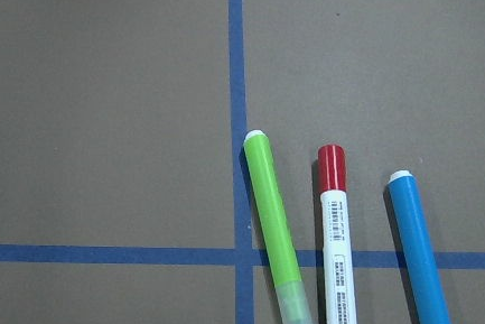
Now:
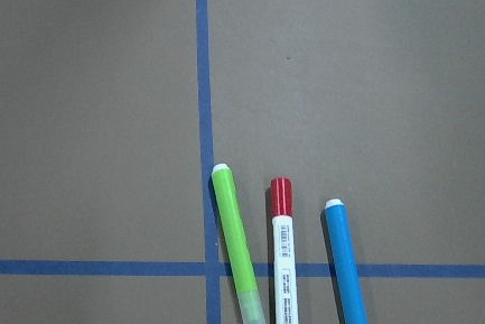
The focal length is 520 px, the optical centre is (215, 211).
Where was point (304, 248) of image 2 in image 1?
[362, 232]
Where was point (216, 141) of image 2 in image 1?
[251, 107]
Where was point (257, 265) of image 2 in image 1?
[301, 252]
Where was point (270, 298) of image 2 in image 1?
[319, 294]
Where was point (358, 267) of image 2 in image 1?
[436, 255]
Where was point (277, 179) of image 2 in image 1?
[326, 147]
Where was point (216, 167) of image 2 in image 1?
[250, 134]
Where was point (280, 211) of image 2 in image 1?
[331, 184]
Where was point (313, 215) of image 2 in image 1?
[373, 192]
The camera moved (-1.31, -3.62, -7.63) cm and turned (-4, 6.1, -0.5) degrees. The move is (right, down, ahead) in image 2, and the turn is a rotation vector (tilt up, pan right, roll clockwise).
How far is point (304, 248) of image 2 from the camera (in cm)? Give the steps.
Match in image 1: (362, 232)
Lens distortion: small
With the camera's turn undone = (362, 232) rotated by (4, -6.1, 0.5) degrees = (304, 197)
Disparity in y = 197 - 248 = -51 px
Pixels from centre = 197 - 211 = -14 px
Depth = (focal length * move down - pixels from centre * move ahead) / disparity = (520 * (-3.62) - (-14) * (-7.63)) / (-51) = (-1882.4 - 106.82) / (-51) = -1989.22 / (-51) = 39.0 cm
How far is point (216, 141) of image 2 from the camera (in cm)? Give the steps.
Match in image 1: (251, 107)
Lens distortion: small
With the camera's turn undone = (251, 107) rotated by (4, -6.1, 0.5) degrees = (197, 69)
Disparity in y = 69 - 141 = -72 px
Pixels from centre = 69 - 211 = -142 px
Depth = (focal length * move down - pixels from centre * move ahead) / disparity = (520 * (-3.62) - (-142) * (-7.63)) / (-72) = (-1882.4 - 1083.46) / (-72) = -2965.86 / (-72) = 41.2 cm
